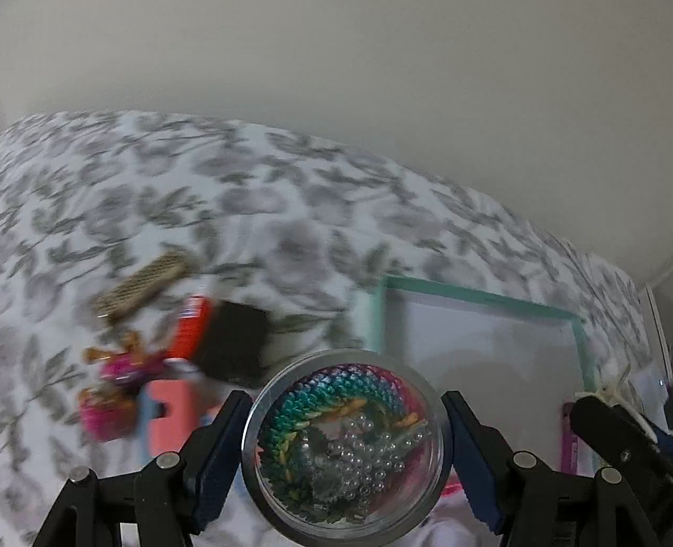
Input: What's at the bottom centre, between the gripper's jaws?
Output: It's a round, clear-topped container with colourful beads inside.
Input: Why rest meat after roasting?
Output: Resting lets the juices settle back through the meat, so less runs out when it's cut.
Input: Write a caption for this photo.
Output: A robotic gripper holds its catch above a flowery cloth scattered with small colourful items.
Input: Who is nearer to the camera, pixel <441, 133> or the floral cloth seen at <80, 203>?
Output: The floral cloth seen at <80, 203>
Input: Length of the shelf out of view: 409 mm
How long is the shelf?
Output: The shelf is 409 mm long.
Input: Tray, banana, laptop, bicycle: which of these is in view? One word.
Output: Tray
